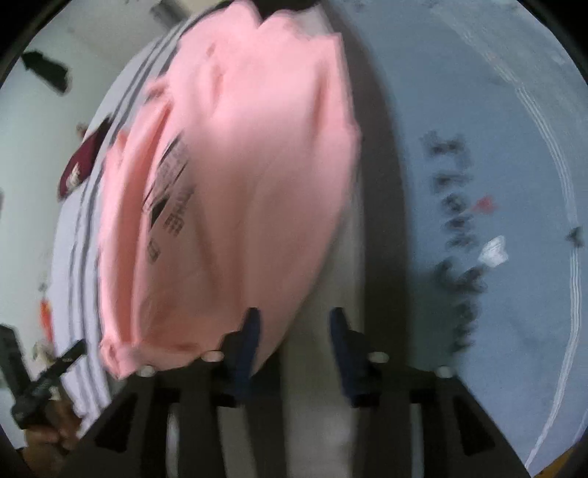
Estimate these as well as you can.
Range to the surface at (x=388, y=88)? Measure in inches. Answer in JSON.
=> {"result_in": 8.4}
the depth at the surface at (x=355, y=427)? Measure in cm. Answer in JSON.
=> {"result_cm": 17.6}
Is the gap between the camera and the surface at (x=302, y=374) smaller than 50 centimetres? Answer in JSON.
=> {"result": true}
